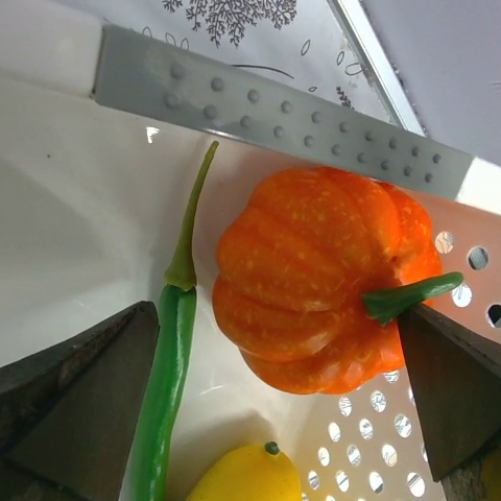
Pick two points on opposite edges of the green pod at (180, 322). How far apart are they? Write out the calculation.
Real size ≈ 1.3 cm
Edge pixels: (159, 319), (193, 324)
Size in pixels = √((193 - 159)² + (324 - 319)²) = 34 px
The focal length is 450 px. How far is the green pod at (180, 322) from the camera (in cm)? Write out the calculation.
Distance from the camera = focal length · real size / size in pixels = 450 · 1.3 / 34 = 17.2 cm
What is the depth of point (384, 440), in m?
0.193
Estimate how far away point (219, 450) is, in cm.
21.4
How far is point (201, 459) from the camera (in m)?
0.212
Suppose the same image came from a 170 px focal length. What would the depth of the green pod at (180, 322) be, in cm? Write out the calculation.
Distance from the camera = focal length · real size / size in pixels = 170 · 1.3 / 34 = 6.5 cm
